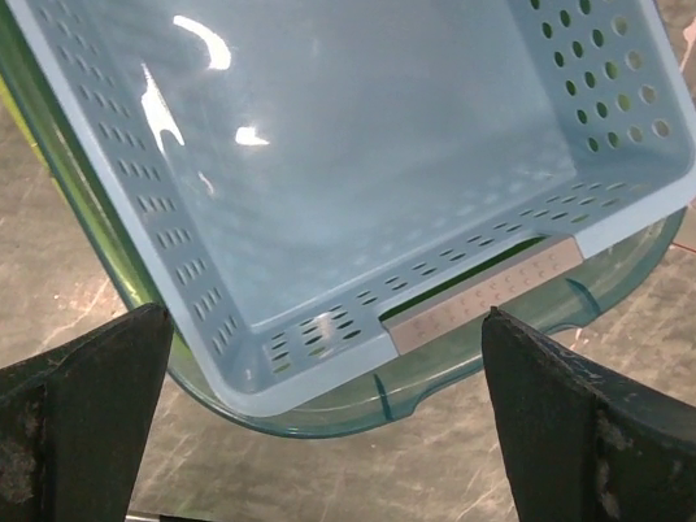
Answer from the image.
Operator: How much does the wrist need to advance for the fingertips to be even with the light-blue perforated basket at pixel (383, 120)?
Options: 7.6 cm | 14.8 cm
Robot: 14.8 cm
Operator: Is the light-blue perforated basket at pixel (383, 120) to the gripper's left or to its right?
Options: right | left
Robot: right
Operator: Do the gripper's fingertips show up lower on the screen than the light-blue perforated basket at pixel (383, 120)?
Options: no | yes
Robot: yes
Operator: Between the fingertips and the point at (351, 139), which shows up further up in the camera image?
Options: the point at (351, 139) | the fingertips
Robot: the point at (351, 139)
